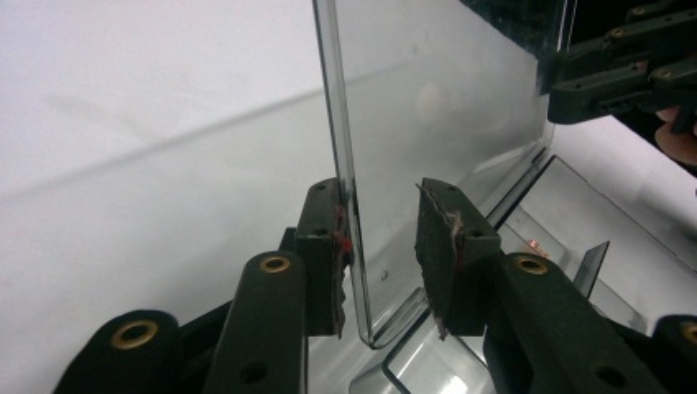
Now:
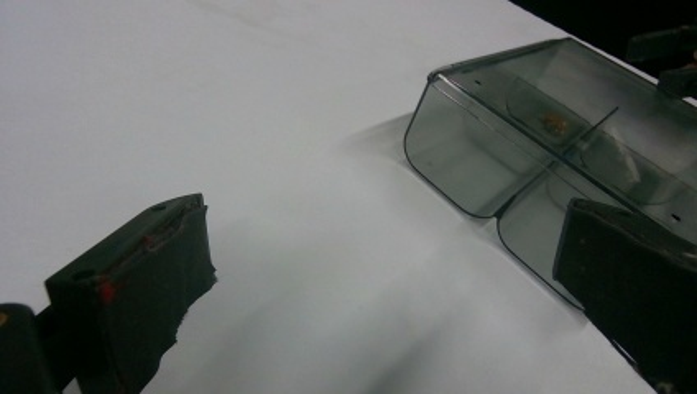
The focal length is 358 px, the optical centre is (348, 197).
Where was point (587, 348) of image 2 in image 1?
out of view
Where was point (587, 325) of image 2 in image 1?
out of view
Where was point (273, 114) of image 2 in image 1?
hidden
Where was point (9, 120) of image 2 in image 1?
out of view
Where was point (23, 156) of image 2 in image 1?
out of view
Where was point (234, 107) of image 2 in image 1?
hidden
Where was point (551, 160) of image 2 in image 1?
moved
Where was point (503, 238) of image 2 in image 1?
out of view
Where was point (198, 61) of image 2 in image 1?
[47, 245]
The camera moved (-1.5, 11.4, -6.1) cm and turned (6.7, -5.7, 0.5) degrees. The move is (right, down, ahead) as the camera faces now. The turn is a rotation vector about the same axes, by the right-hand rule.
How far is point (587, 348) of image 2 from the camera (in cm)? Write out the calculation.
Same point in image 1: out of view, so can't triangulate
Estimated depth ≈ 14.0 cm
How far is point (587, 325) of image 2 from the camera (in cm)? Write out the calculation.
Same point in image 1: out of view, so can't triangulate
Estimated depth ≈ 14.8 cm
